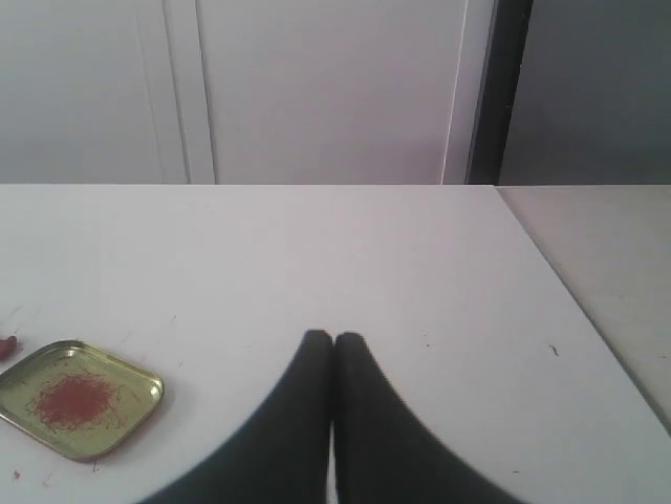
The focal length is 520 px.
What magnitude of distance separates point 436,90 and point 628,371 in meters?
0.604

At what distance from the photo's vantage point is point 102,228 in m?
0.620

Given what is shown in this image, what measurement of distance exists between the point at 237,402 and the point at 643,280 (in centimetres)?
43.8

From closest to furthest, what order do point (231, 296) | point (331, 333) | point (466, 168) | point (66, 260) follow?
point (331, 333) → point (231, 296) → point (66, 260) → point (466, 168)

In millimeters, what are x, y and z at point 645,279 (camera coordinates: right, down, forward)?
(331, 53, 555)

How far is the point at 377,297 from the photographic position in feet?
1.681

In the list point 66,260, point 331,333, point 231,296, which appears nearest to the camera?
point 331,333

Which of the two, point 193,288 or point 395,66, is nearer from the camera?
point 193,288

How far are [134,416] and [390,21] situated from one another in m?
0.724

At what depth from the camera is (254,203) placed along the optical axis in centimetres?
67.9

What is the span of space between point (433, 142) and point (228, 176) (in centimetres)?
40.1

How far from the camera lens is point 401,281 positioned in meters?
0.535

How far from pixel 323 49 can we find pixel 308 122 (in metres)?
0.130

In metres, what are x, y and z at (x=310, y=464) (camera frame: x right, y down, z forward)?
(-0.003, 0.029, 0.065)

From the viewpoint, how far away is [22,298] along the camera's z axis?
0.503 meters

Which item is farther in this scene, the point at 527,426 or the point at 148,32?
the point at 148,32

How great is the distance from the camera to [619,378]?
426mm

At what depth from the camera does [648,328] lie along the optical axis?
0.489 m

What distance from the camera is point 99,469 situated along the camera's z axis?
352mm

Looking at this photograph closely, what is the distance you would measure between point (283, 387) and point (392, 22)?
87.0 centimetres

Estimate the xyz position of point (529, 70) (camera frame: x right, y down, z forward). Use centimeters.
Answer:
(33.1, -26.9, 88.0)

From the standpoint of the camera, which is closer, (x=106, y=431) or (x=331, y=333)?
(x=331, y=333)

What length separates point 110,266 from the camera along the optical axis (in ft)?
1.812
